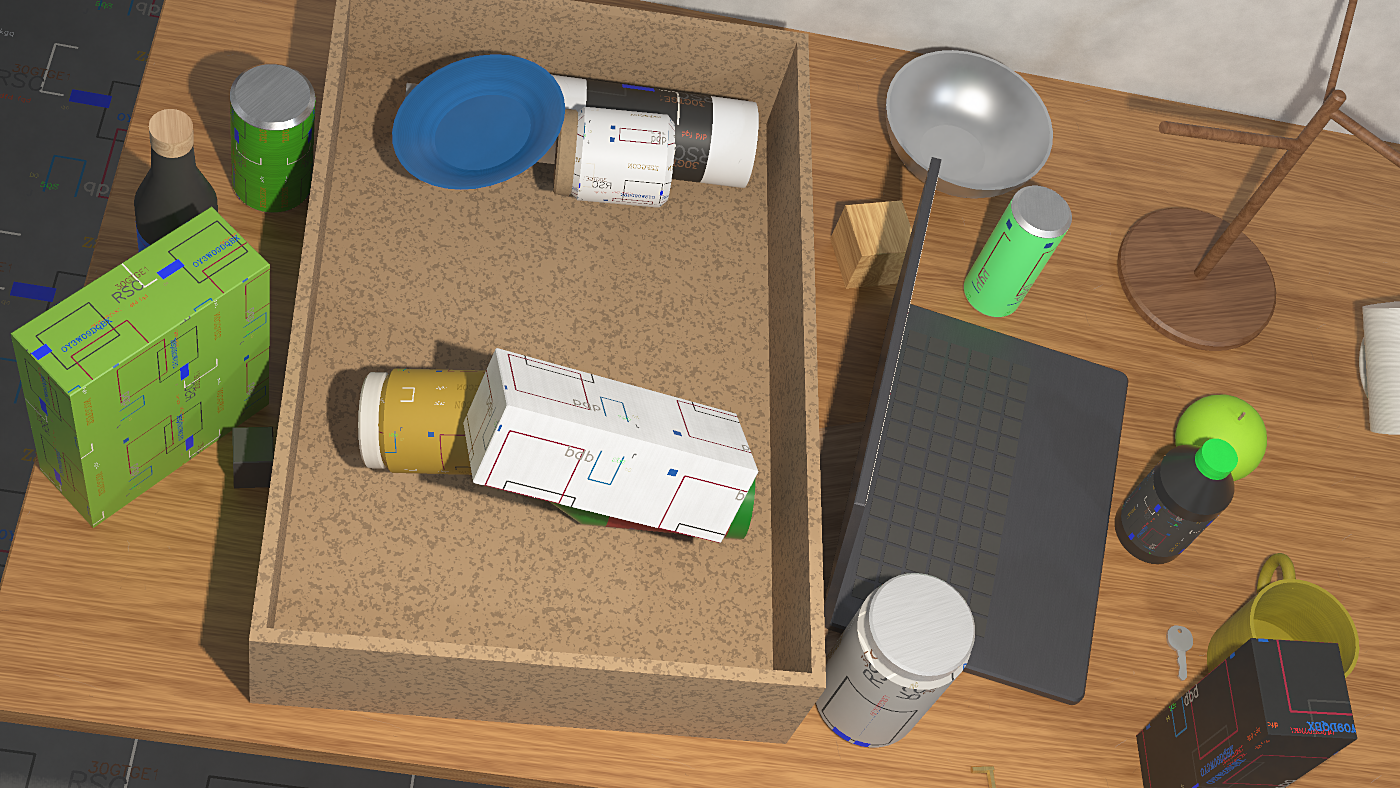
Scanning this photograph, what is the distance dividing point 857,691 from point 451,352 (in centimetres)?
43.8

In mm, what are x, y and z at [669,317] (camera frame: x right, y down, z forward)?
(-26, -65, 1600)

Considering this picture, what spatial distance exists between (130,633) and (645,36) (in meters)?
0.655

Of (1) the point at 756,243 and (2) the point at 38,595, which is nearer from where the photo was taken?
(2) the point at 38,595

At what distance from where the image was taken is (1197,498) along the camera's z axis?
1491 mm

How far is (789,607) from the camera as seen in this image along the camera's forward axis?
142.6cm

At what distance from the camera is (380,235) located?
5.191 ft

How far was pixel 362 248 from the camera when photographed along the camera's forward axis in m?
1.573

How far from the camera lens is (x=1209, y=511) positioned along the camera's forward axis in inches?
58.94

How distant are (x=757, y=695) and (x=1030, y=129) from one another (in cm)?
66.4

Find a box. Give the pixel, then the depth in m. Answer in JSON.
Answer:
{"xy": [607, 447], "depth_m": 1.314}

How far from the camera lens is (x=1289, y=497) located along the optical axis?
163.9 cm

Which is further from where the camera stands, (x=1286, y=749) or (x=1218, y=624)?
(x=1218, y=624)

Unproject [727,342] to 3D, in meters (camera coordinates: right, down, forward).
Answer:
(0.023, -0.044, 1.599)

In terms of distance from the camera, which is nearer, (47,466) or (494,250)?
(47,466)

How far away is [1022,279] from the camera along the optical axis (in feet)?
5.296

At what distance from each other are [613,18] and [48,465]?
59.0 cm

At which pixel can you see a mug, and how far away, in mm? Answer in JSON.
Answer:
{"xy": [1381, 366], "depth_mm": 1562}

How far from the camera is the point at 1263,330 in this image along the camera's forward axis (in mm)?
1725
